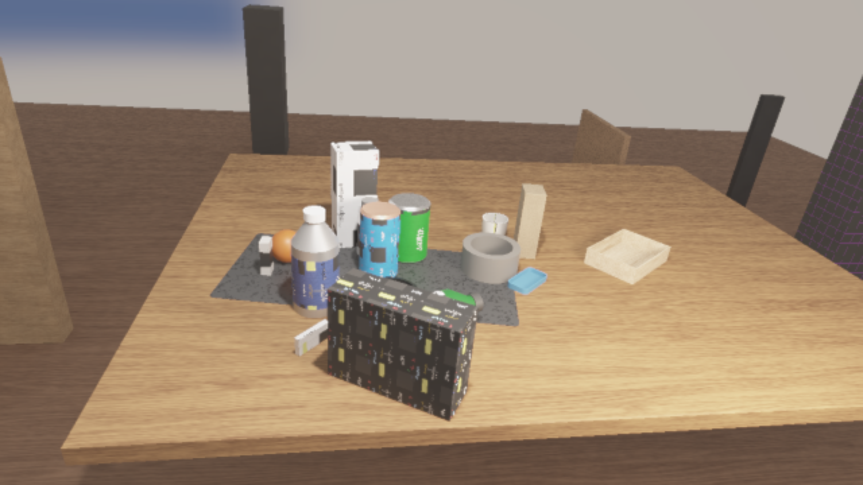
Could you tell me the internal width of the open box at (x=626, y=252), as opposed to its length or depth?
9.5 cm
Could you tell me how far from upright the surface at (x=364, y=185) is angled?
0 deg
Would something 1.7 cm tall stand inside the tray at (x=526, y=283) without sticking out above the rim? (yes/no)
no
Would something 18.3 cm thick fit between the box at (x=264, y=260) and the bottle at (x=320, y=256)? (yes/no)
no
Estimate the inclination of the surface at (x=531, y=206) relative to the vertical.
1 deg
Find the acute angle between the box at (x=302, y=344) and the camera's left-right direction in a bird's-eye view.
55 deg
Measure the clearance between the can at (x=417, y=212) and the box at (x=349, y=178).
3.2 cm
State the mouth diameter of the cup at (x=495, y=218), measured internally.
4.8 cm
